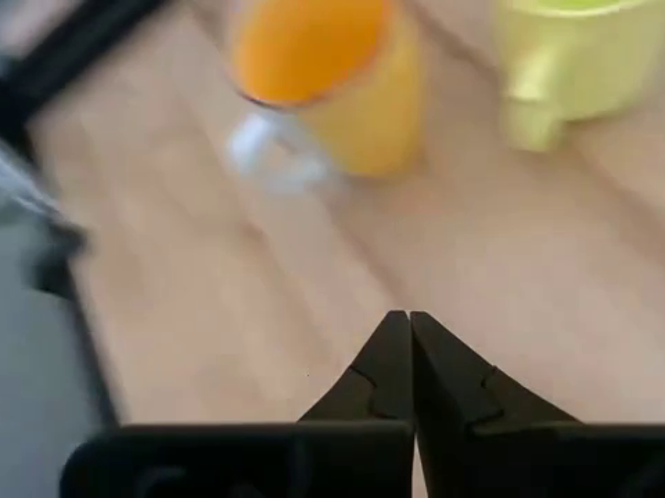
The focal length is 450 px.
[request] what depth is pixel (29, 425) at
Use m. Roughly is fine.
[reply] Roughly 0.35 m.
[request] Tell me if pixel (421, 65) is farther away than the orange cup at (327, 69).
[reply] yes
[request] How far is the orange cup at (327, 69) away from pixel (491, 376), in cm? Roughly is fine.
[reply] It comes to 22 cm.
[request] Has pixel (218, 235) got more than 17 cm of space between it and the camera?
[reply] yes
